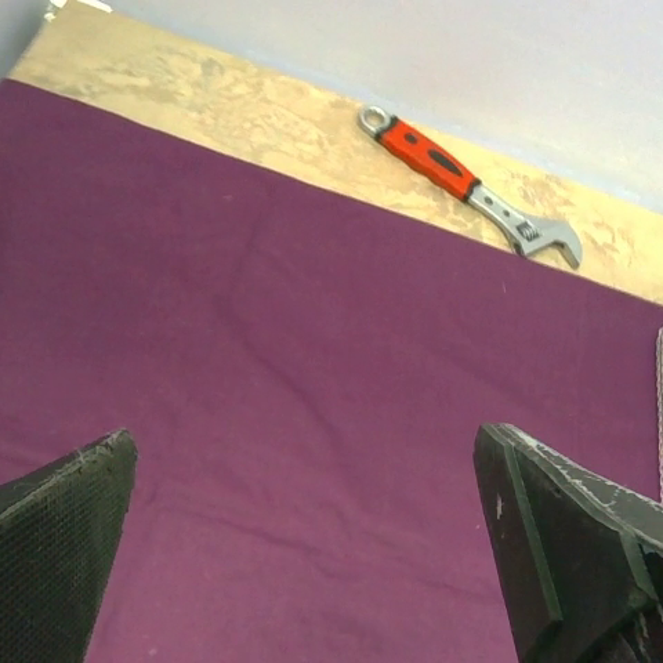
Is the fingertip distance to the dark-purple cloth seen at (107,282) shorter than 20 cm? Answer: nope
